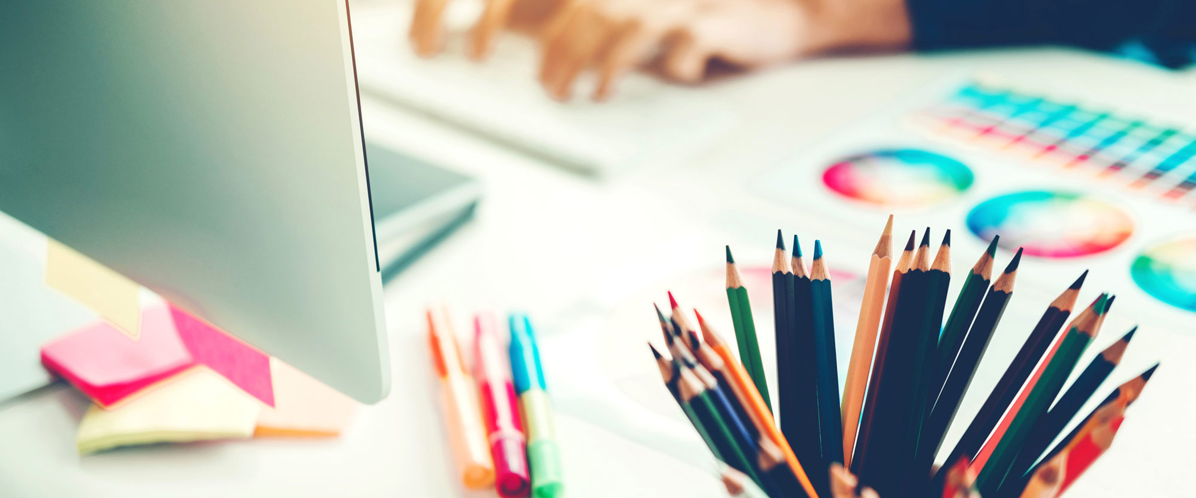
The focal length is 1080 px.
At its longest, the yellow sticky note at pixel x=174, y=415 measures roughly seventy-nine millimetres.
In reality, the teal colored pencil at pixel x=745, y=328 is six millimetres wide.
The distance between the lens and the orange marker at pixel x=459, y=404 is four hundred fifty-four millimetres.
A grasp on the colored pencil at pixel x=866, y=337 requires a jaw opening of about six millimetres.
The breadth of the black pencil at pixel x=804, y=377 is about eight millimetres.
From the camera's viewpoint, the farther of the teal colored pencil at pixel x=745, y=328 and the yellow sticky note at pixel x=174, y=415 is the yellow sticky note.
